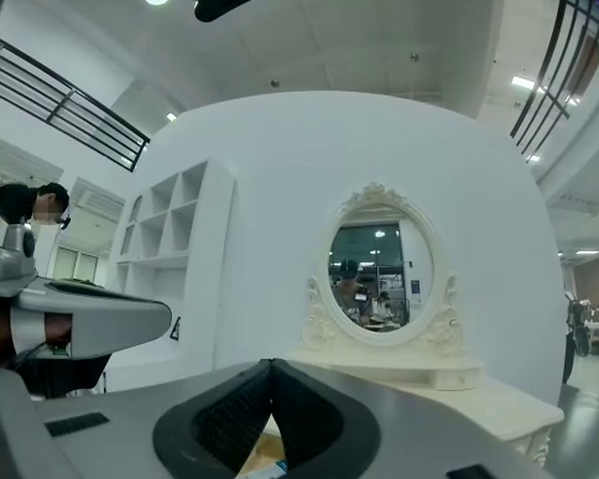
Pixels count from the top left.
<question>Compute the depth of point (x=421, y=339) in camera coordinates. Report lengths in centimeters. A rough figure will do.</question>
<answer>60 cm.</answer>
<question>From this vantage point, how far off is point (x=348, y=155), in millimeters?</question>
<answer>1025 mm.</answer>
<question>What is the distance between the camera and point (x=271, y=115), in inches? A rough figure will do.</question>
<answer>56 in.</answer>
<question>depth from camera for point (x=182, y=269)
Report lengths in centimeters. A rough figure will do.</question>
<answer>112 cm.</answer>
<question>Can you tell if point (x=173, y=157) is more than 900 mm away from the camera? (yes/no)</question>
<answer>Yes.</answer>
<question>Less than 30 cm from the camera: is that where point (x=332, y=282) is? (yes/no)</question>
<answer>No.</answer>
